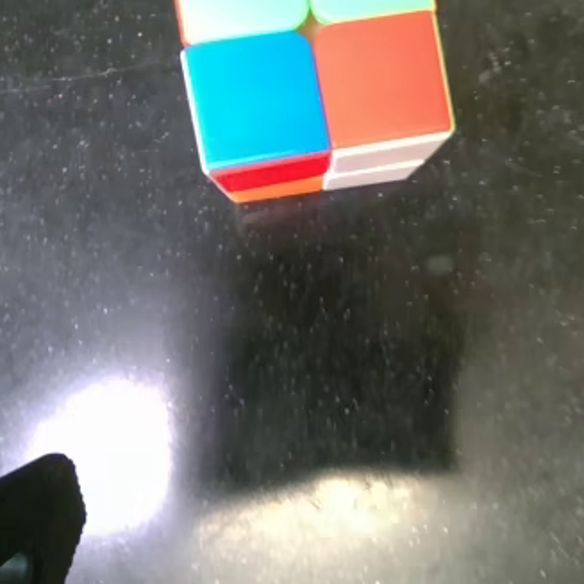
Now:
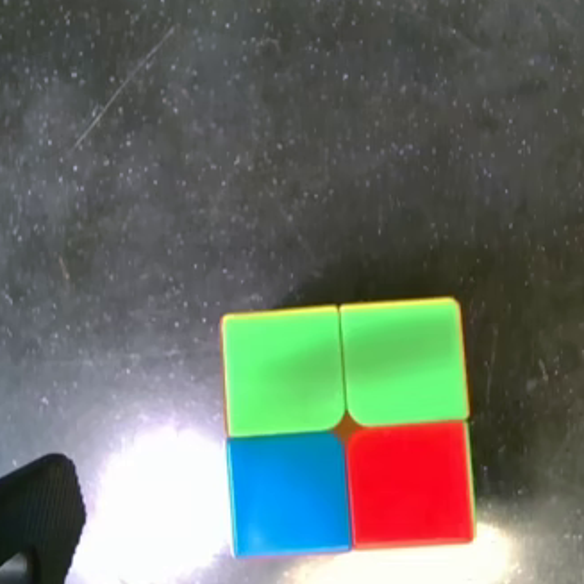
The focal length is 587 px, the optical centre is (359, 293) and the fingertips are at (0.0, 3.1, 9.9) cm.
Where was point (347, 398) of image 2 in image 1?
out of view
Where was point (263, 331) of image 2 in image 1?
out of view
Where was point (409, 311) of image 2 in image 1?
out of view
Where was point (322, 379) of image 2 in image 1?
out of view
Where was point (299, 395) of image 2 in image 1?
out of view
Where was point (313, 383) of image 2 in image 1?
out of view
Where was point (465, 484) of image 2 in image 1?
[438, 75]
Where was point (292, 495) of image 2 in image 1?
[262, 97]
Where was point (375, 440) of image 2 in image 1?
[343, 35]
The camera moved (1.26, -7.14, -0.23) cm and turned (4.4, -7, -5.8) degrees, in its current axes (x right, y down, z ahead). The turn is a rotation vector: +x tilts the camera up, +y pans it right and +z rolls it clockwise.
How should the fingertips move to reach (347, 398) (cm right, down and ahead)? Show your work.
In image 1: out of view, so can't triangulate
Estimated depth ≈ 12.1 cm
Right of the camera = (x - centre x) * depth / focal length = (347 - 359) * 12.1 / 587 = -0.2 cm
Down from the camera = (y - centre y) * depth / focal length = (398 - 293) * 12.1 / 587 = 2.2 cm
From the fingertips = (right, down, depth) - fingertips = (-0.2, 2.2, 12.1) - (0.0, 3.1, 9.9) = (-0.2, -0.9, 2.2) cm
Between the fingers? no
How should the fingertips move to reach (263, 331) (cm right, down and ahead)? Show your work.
In image 1: out of view, so can't triangulate
Estimated depth ≈ 12.2 cm
Right of the camera = (x - centre x) * depth / focal length = (263 - 359) * 12.2 / 587 = -2.0 cm
Down from the camera = (y - centre y) * depth / focal length = (331 - 293) * 12.2 / 587 = 0.8 cm
From the fingertips = (right, down, depth) - fingertips = (-2.0, 0.8, 12.2) - (0.0, 3.1, 9.9) = (-2.0, -2.3, 2.3) cm
Between the fingers? no
